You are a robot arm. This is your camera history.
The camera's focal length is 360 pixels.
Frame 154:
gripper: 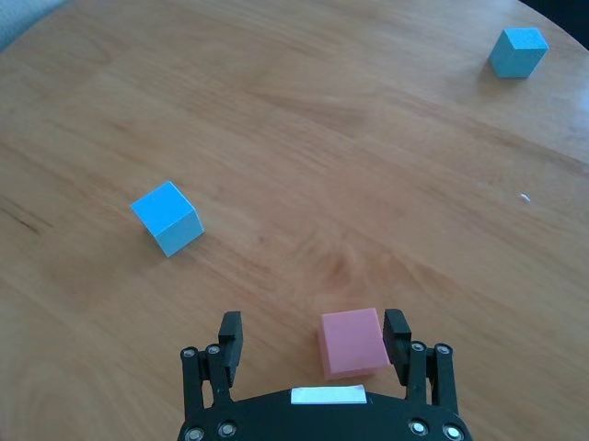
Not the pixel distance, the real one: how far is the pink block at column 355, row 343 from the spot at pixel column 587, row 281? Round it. 17 cm
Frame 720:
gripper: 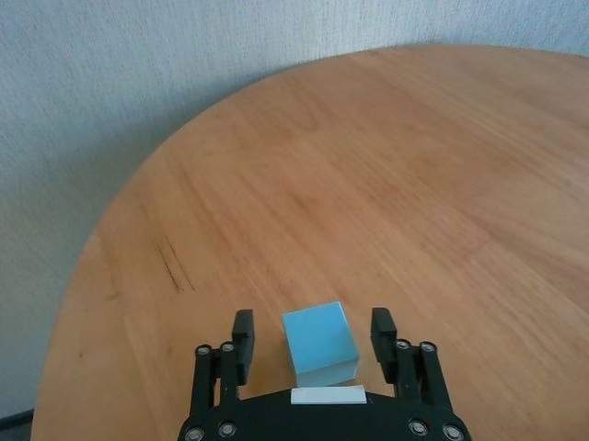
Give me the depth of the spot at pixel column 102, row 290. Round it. 23 cm
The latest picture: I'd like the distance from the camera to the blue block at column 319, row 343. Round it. 17 cm
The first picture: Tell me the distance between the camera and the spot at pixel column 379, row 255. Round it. 24 cm
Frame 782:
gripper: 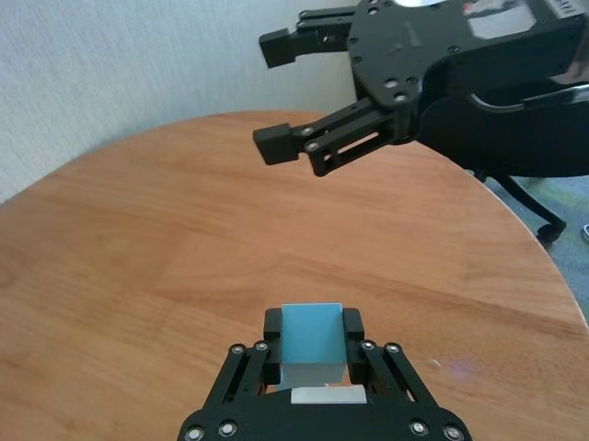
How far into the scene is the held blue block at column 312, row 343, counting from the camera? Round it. 16 cm
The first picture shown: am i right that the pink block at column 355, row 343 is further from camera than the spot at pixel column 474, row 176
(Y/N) N
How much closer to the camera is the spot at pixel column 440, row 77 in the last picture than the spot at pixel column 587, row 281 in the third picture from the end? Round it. 7 cm
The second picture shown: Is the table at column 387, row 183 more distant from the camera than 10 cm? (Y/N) Y
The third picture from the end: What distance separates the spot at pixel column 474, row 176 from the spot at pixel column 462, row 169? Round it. 1 cm
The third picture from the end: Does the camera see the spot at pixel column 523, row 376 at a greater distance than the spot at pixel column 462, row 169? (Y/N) N
